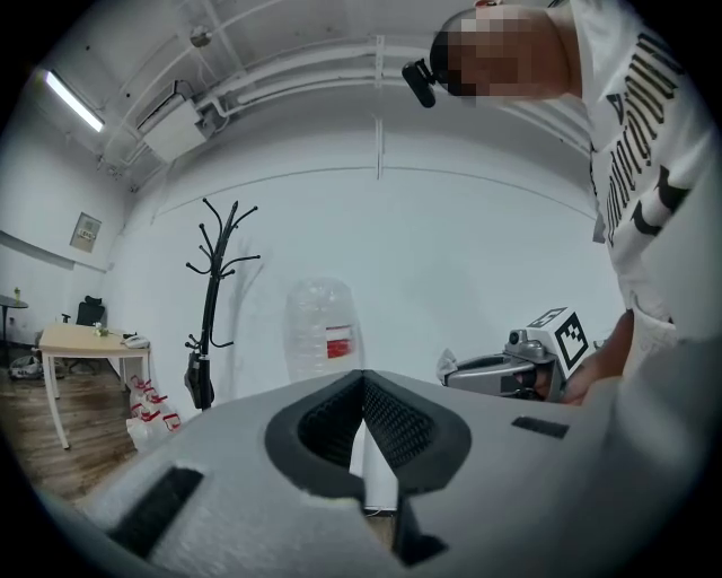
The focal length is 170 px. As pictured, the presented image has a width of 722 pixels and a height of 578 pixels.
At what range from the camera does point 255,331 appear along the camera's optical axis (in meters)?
0.81

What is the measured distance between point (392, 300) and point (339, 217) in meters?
0.54

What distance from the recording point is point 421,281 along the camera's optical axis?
0.79 metres

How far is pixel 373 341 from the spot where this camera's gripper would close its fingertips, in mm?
676

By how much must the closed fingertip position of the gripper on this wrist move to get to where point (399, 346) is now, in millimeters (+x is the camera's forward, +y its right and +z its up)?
(630, 169, -217)

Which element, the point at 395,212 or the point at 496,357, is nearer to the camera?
the point at 496,357

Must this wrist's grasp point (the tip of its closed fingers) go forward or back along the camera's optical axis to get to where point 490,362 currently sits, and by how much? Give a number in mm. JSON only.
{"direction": "forward", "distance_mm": 80}

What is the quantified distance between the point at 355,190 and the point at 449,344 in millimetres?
985

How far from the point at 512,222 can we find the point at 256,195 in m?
1.72

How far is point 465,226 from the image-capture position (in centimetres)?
83.6

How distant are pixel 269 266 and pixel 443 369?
95.6 centimetres

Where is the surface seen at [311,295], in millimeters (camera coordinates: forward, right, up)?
(528, -156, -27)

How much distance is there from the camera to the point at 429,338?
2.413ft

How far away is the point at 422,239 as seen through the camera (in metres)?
0.84

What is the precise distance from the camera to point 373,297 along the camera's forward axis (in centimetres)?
79.8

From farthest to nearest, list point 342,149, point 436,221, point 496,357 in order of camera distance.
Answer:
point 342,149 > point 436,221 > point 496,357

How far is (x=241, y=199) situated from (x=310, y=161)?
57.8 cm

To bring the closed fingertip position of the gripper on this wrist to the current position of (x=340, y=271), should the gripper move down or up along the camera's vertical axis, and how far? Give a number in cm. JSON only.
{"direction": "up", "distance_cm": 12.9}

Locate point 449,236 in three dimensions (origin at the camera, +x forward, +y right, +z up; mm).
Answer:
(831, 473, 269)

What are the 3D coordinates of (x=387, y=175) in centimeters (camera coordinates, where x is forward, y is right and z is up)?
(95.0, 16.6, 69.7)

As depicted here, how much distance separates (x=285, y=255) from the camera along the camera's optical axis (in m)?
0.89

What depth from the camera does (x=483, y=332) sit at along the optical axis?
0.71 meters

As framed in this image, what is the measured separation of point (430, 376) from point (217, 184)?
213.5cm

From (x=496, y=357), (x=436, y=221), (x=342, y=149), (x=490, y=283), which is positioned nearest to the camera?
(x=496, y=357)

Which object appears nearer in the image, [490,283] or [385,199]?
[490,283]

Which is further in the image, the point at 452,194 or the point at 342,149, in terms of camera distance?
the point at 342,149

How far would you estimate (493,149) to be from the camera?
96.0 cm
